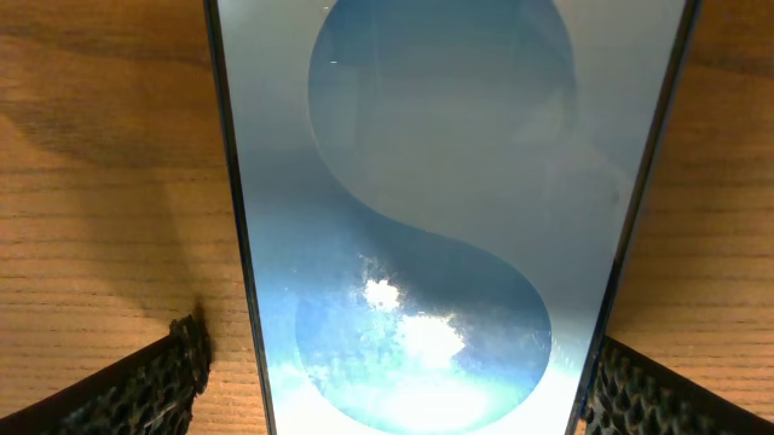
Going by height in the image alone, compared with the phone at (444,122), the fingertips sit lower.
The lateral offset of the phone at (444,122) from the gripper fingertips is 11 mm right.
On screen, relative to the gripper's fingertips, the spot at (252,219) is higher.
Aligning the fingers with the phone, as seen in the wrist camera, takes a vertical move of 57 mm up.
